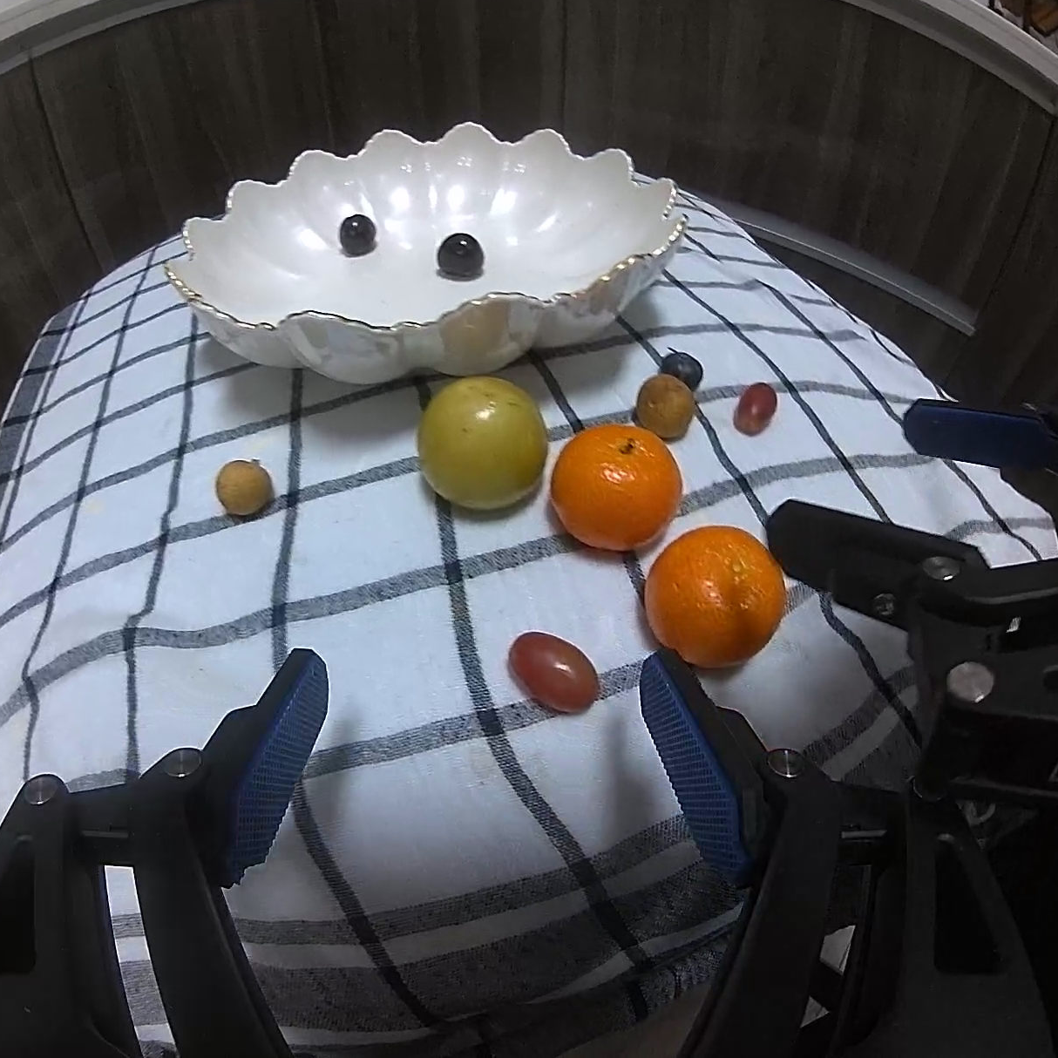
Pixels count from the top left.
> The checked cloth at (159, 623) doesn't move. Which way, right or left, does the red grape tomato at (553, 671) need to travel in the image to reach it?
left
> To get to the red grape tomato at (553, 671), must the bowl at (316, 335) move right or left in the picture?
right
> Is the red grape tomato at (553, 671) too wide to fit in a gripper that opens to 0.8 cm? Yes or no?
yes
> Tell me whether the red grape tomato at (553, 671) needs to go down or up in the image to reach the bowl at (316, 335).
up
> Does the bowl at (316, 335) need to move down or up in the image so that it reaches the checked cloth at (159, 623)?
down
